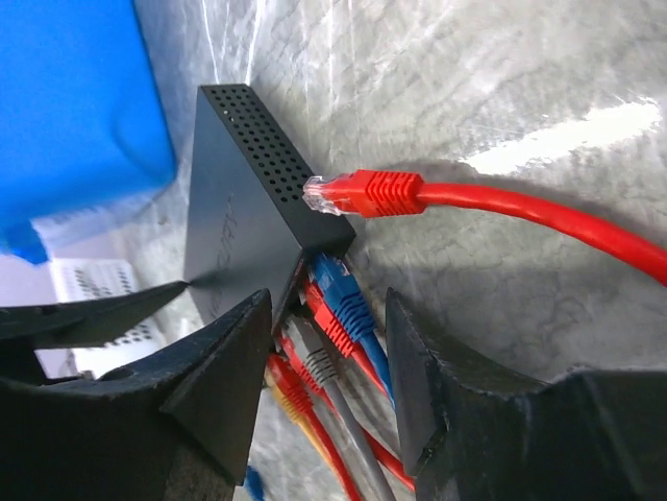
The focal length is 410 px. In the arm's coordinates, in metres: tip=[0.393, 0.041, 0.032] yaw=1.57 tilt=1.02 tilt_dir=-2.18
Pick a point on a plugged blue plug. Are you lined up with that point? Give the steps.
Plugged blue plug: pixel (344, 297)
Spot straight below the gripper: (335, 296)
Offset right in the picture ≈ 0.004 m
Offset up in the picture ≈ 0.001 m
Picture right, in the arm's axes = (cos(yaw), sin(yaw)) = (cos(1.57), sin(1.57)) = (0.001, 1.000)
Picture up, in the arm's axes = (-sin(yaw), cos(yaw)) = (-1.000, 0.001)
Move = offset right × picture right + offset up × picture up = 0.004 × (0.001, 1.000) + 0.001 × (-1.000, 0.001) = (-0.001, 0.004) m
Goal = tip + move = (0.393, 0.041) + (-0.001, 0.004) = (0.392, 0.045) m
Length of the move = √((-0.001)² + 0.004²) = 0.004 m
Lined up (within 0.02 m)? 0.004 < 0.02, so yes
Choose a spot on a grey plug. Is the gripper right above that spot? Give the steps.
Grey plug: pixel (318, 360)
Spot straight below the gripper: (335, 296)
Offset right in the picture ≈ -0.018 m
Offset up in the picture ≈ -0.041 m
Picture right, in the arm's axes = (cos(yaw), sin(yaw)) = (cos(1.57), sin(1.57)) = (0.001, 1.000)
Picture up, in the arm's axes = (-sin(yaw), cos(yaw)) = (-1.000, 0.001)
Move = offset right × picture right + offset up × picture up = -0.018 × (0.001, 1.000) + (-0.041) × (-1.000, 0.001) = (0.041, -0.018) m
Goal = tip + move = (0.393, 0.041) + (0.041, -0.018) = (0.434, 0.023) m
Length of the move = √(0.041² + (-0.018)²) = 0.045 m
Lined up (within 0.02 m)? 0.045 ≥ 0.02, so no
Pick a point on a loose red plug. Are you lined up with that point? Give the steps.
Loose red plug: pixel (360, 195)
Spot straight below the gripper: (335, 296)
Offset right in the picture ≈ 0.017 m
Offset up in the picture ≈ 0.041 m
Picture right, in the arm's axes = (cos(yaw), sin(yaw)) = (cos(1.57), sin(1.57)) = (0.001, 1.000)
Picture up, in the arm's axes = (-sin(yaw), cos(yaw)) = (-1.000, 0.001)
Move = offset right × picture right + offset up × picture up = 0.017 × (0.001, 1.000) + 0.041 × (-1.000, 0.001) = (-0.041, 0.017) m
Goal = tip + move = (0.393, 0.041) + (-0.041, 0.017) = (0.352, 0.058) m
Length of the move = √((-0.041)² + 0.017²) = 0.044 m
Lined up (within 0.02 m)? 0.044 ≥ 0.02, so no
